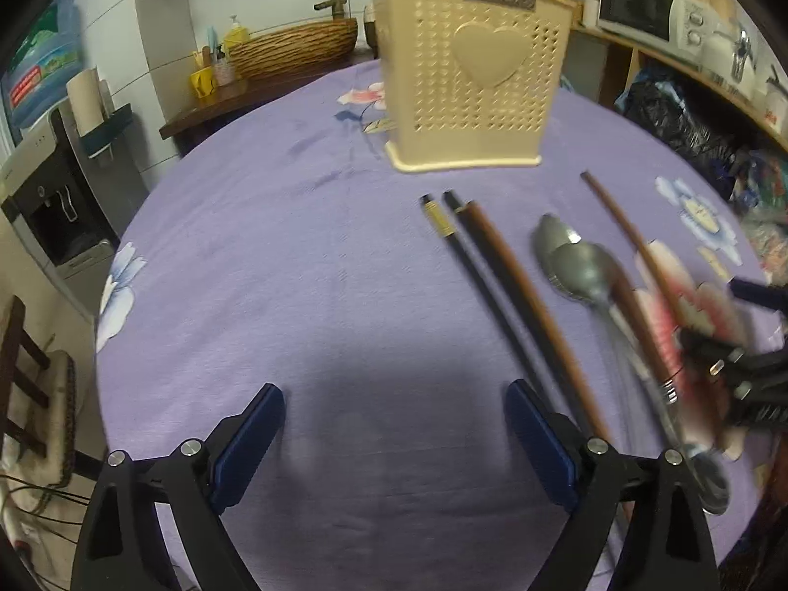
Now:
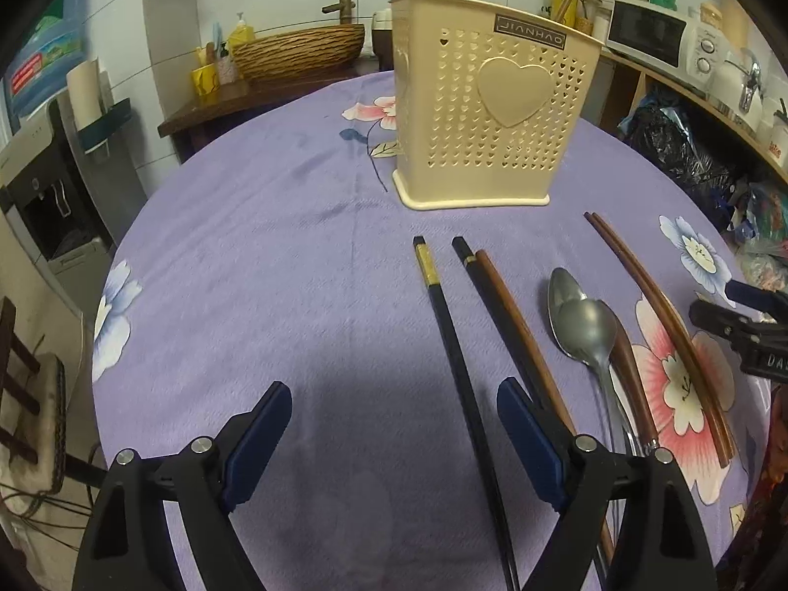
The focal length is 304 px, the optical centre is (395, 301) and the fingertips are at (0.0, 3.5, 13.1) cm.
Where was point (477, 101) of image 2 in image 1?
[455, 65]
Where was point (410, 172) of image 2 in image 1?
[399, 138]
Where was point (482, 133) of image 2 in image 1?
[465, 95]
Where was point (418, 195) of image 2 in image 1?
[409, 159]
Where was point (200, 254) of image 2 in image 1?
[197, 229]
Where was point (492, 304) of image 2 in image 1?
[485, 251]
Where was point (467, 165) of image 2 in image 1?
[454, 127]
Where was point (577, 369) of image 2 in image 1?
[577, 310]
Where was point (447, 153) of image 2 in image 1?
[433, 116]
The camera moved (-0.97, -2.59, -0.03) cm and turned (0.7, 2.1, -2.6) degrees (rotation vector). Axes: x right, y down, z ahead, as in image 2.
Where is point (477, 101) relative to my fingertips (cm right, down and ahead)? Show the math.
Same point in image 1: (455, 65)
Lens distortion: too large to triangulate
Estimated depth: about 15.2 cm
Right of the camera: about 5.0 cm
Down from the camera: about -12.3 cm
Offset = (right, down, depth) - fingertips = (5.0, -12.3, 15.2) - (0.0, 3.5, 13.1) = (5.0, -15.8, 2.1) cm
Would the fingertips close on that exact spot? no
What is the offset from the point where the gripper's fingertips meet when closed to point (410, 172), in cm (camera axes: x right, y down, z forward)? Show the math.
Same point in image 1: (399, 138)
Lens distortion: too large to triangulate
Estimated depth: about 19.9 cm
Right of the camera: about 1.0 cm
Down from the camera: about -9.0 cm
Offset = (right, down, depth) - fingertips = (1.0, -9.0, 19.9) - (0.0, 3.5, 13.1) = (1.0, -12.5, 6.8) cm
Would the fingertips close on that exact spot? no
